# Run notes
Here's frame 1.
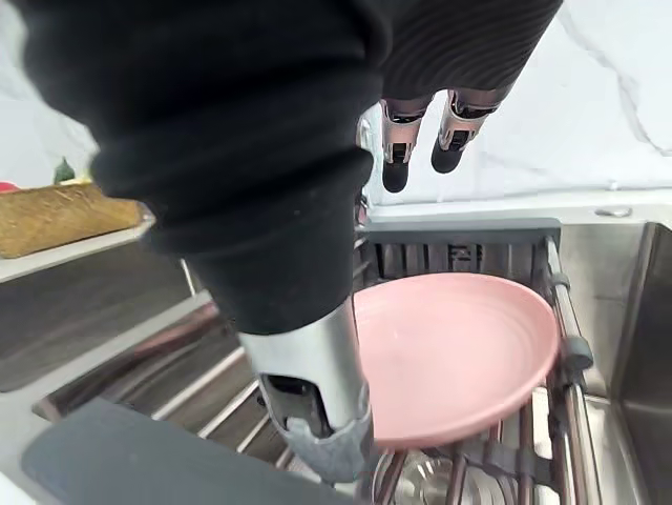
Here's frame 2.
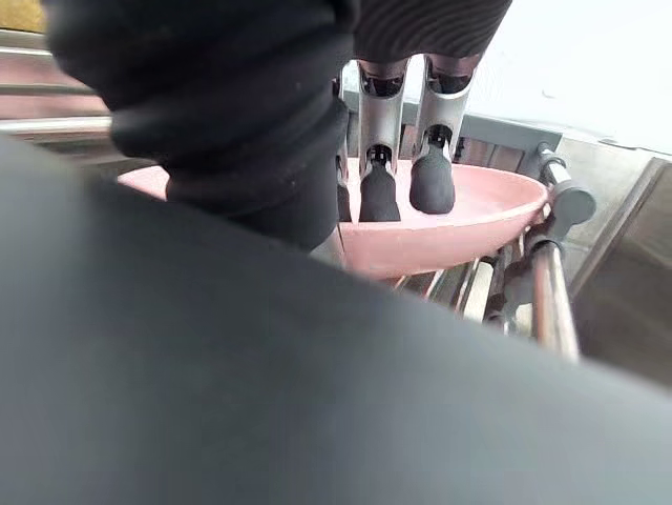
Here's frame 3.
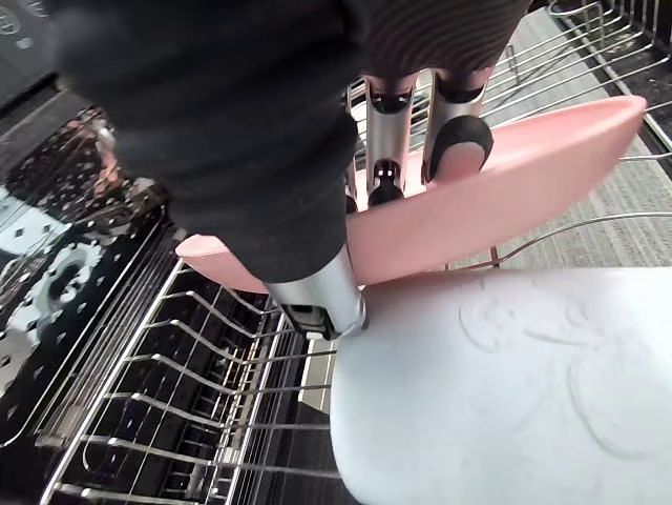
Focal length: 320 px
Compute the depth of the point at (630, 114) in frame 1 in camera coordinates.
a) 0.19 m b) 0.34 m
b
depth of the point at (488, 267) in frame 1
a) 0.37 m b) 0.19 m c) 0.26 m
a
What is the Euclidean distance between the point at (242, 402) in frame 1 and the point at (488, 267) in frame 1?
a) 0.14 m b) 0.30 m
b
